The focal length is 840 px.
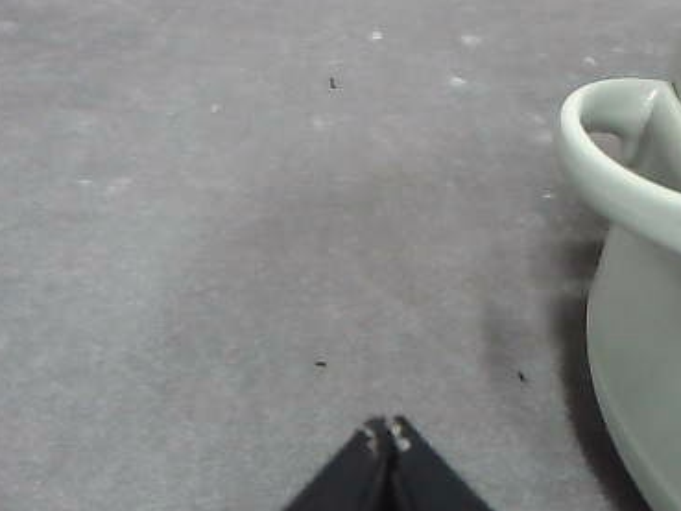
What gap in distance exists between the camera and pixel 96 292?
0.327 meters

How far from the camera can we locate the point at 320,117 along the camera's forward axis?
45.9 cm

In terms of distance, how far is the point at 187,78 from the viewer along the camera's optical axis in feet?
1.605

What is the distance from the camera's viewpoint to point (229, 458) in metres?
0.262

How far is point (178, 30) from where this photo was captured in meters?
0.550

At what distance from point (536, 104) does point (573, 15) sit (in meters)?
0.163

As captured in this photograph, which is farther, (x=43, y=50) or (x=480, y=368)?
(x=43, y=50)

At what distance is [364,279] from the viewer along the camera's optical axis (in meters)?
0.341

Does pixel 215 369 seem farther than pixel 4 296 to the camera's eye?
No

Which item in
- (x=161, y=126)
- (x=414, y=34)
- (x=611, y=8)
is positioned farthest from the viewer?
(x=611, y=8)

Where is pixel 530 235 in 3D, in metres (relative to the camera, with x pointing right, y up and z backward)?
(0.085, 0.009, -0.372)

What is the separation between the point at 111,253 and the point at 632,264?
0.210 m

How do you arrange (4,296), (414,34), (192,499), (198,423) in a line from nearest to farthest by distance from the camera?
(192,499)
(198,423)
(4,296)
(414,34)

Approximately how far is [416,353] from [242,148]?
0.169 meters

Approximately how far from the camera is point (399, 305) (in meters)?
0.328

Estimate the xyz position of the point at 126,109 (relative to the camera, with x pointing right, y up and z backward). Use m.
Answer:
(-0.113, 0.077, -0.454)

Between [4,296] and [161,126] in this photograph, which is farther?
[161,126]

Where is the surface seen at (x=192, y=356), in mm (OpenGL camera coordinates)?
(-52, -36, -299)

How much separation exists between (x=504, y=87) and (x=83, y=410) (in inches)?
12.84

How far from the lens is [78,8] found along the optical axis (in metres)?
0.572

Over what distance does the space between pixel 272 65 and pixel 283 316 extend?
0.238 metres

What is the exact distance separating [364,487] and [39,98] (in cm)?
40.7

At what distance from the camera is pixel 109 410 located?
277 mm
